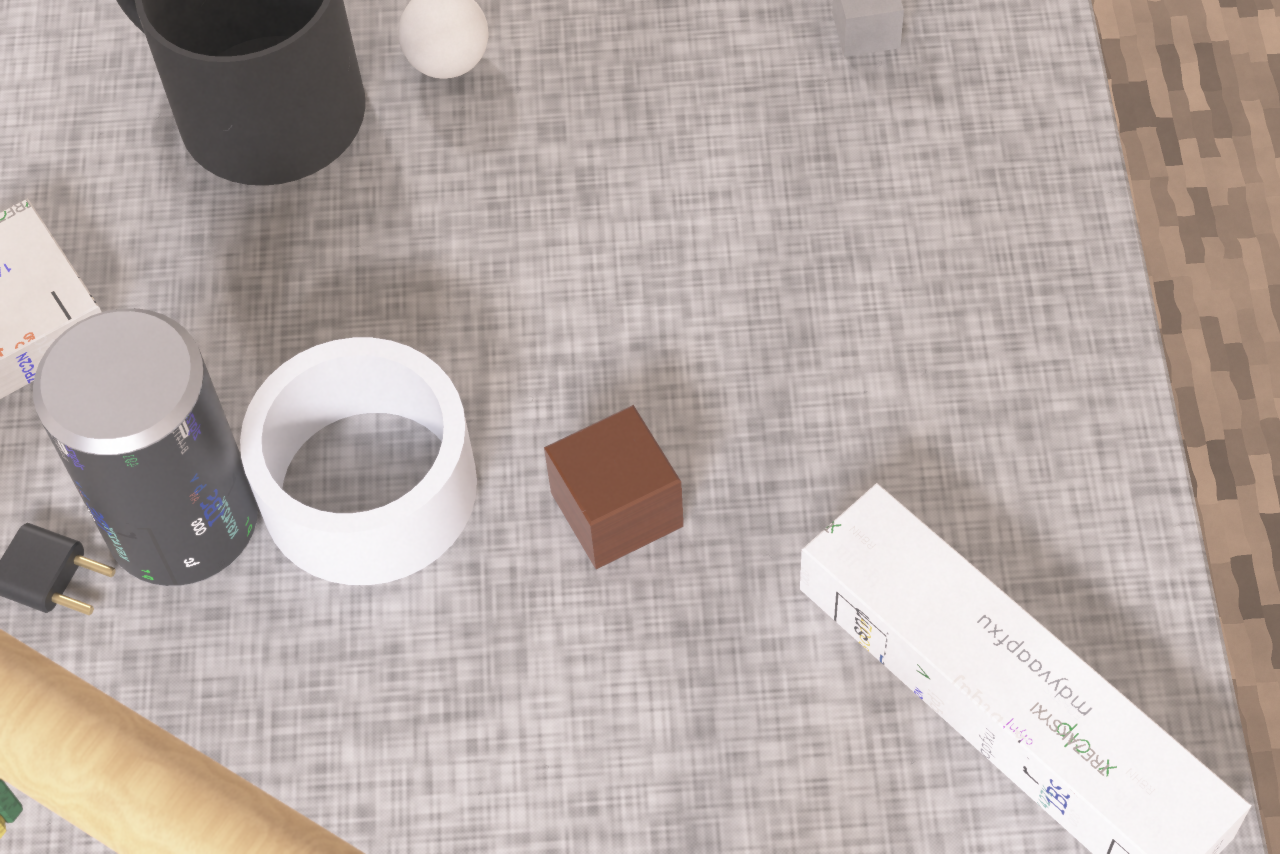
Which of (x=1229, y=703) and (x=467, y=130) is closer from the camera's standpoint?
(x=1229, y=703)

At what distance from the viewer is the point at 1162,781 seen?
860mm

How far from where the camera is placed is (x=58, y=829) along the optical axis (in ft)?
2.98

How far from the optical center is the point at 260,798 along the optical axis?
0.48 m

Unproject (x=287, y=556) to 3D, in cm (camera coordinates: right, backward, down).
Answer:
(-15.0, -96.5, 5.5)

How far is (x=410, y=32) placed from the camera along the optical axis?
1.06 meters

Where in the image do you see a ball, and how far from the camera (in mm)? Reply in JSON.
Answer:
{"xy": [443, 36], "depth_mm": 1060}

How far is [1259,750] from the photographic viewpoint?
5.996 ft

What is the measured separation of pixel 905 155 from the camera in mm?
1060

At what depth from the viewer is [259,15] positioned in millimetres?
1093

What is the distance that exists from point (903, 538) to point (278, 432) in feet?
0.88

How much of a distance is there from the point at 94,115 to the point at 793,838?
491 mm

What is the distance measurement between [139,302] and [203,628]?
17.1 centimetres

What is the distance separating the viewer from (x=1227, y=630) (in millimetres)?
1882

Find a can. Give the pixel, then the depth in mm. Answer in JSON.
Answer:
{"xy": [147, 445], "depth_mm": 860}

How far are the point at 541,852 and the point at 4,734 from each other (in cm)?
43.2

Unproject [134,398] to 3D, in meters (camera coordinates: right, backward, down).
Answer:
(-0.193, -0.866, -0.011)

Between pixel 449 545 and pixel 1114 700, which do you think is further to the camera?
pixel 449 545

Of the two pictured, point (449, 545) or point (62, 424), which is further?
point (449, 545)
